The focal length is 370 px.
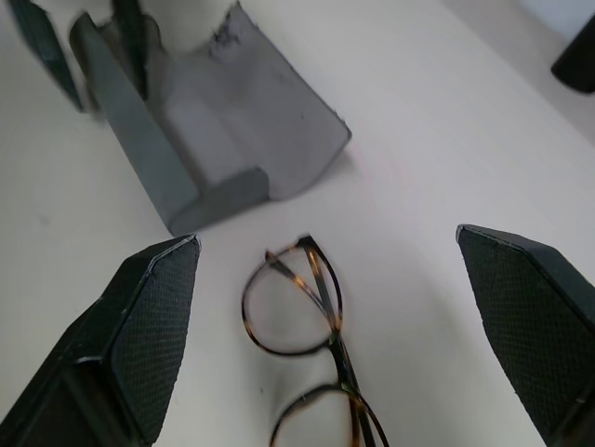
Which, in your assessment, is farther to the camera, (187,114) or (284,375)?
(187,114)

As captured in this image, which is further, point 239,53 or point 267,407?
point 239,53

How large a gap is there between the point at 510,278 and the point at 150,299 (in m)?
0.074

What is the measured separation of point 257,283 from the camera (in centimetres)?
18.2

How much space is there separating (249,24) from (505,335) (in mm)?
263

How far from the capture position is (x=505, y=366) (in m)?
0.080

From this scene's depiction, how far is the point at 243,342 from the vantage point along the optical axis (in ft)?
0.537

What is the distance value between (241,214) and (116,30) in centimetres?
13.5

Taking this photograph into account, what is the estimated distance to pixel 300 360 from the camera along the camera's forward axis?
0.166 meters

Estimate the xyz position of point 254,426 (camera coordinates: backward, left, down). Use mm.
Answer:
(-146, 15, 81)

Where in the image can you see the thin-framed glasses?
(299, 312)

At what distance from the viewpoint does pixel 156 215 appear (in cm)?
19.0

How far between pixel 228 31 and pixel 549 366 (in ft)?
0.912

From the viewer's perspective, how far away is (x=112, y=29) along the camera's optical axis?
0.218 meters

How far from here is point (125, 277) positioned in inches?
2.76

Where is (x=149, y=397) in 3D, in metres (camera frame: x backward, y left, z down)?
(-0.068, 0.027, 0.032)

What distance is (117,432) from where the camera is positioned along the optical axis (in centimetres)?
6.2

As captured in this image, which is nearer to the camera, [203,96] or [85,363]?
[85,363]
